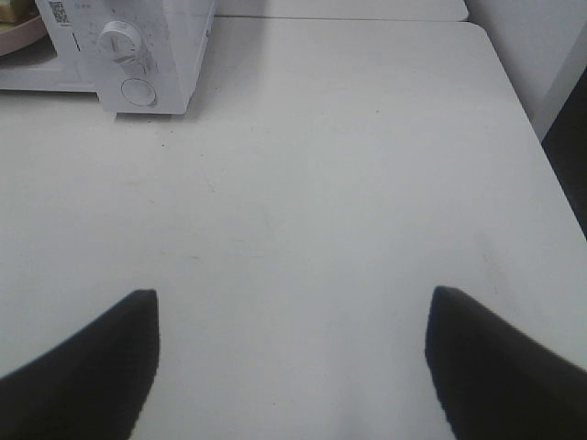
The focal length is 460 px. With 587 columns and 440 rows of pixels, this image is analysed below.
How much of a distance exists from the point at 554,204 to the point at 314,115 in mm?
272

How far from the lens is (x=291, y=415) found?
32.6 centimetres

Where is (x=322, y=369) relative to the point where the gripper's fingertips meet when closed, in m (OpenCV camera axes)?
(0.022, 0.096, 0.227)

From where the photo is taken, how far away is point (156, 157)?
499mm

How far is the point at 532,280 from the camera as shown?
40.1 centimetres

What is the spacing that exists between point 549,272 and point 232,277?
10.96 inches

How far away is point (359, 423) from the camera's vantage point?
322 millimetres

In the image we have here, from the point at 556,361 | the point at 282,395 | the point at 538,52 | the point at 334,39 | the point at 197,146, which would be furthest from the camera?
the point at 334,39

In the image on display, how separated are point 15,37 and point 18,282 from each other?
0.27 m

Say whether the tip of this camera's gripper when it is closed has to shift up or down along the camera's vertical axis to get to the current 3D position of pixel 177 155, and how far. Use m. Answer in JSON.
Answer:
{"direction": "up", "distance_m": 0.082}

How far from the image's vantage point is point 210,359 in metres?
0.35

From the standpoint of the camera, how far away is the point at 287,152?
1.657 feet

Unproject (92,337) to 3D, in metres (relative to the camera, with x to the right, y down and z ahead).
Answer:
(-0.039, 0.026, 0.090)

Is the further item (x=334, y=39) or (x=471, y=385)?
(x=334, y=39)

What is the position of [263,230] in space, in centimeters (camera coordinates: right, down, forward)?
(-2.8, 2.7, 43.4)

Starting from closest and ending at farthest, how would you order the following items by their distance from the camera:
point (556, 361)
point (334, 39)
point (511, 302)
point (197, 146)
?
1. point (556, 361)
2. point (511, 302)
3. point (197, 146)
4. point (334, 39)

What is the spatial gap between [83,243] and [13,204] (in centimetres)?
9.4

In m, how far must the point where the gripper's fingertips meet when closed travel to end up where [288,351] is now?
0.25

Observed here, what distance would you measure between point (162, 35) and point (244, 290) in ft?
0.84

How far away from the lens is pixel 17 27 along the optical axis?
0.48 metres

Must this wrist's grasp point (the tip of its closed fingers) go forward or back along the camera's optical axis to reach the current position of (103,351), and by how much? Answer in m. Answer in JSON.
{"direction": "back", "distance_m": 0.034}

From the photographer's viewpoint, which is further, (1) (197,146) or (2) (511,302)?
(1) (197,146)

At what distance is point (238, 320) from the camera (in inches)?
14.70

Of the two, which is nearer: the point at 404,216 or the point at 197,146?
the point at 404,216

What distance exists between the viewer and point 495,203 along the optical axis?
1.504 ft

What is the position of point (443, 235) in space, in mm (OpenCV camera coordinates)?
(141, 31, 431)

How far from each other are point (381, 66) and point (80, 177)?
399mm
